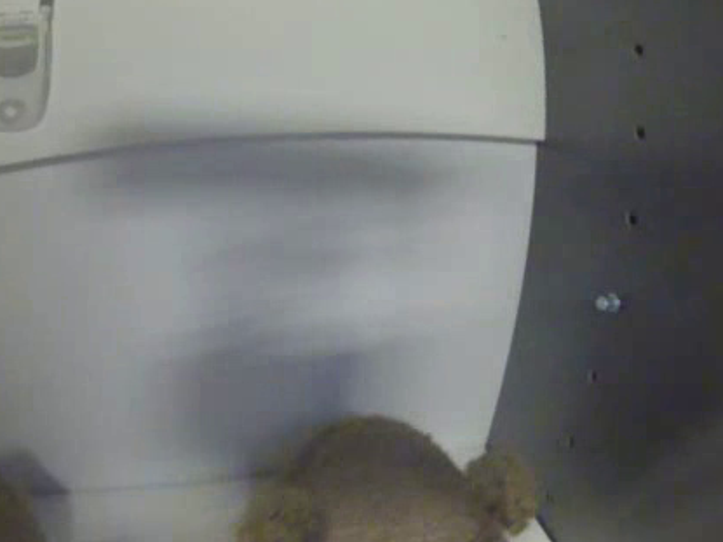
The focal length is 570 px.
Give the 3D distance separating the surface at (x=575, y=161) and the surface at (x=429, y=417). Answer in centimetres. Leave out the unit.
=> 13.7
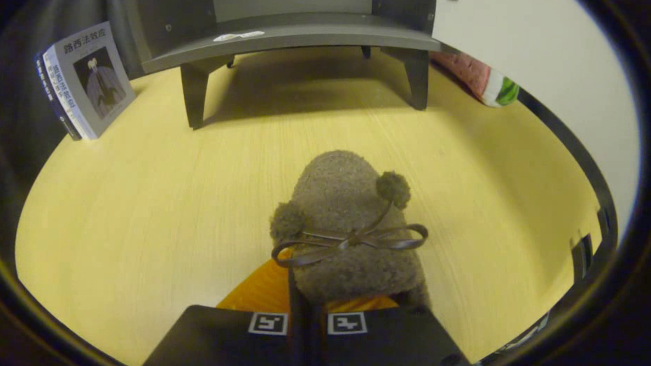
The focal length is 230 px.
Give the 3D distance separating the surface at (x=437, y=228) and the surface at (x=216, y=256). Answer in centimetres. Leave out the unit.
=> 19.3
